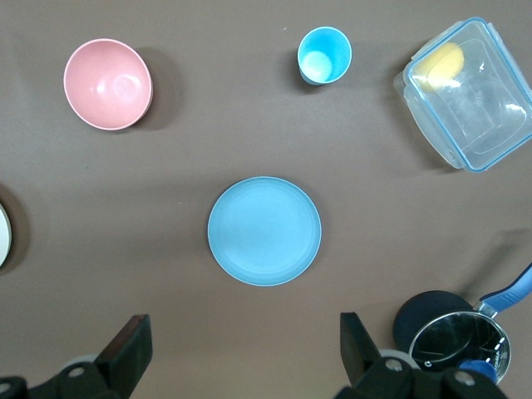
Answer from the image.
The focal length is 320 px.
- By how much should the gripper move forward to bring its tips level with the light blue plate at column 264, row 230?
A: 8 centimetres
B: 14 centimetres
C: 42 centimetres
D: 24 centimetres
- C
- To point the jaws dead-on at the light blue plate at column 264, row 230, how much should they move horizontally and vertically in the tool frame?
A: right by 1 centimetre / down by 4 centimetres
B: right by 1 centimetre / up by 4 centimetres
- A
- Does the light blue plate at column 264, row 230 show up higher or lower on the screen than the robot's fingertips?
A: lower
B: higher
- B
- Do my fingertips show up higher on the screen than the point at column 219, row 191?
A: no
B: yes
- A
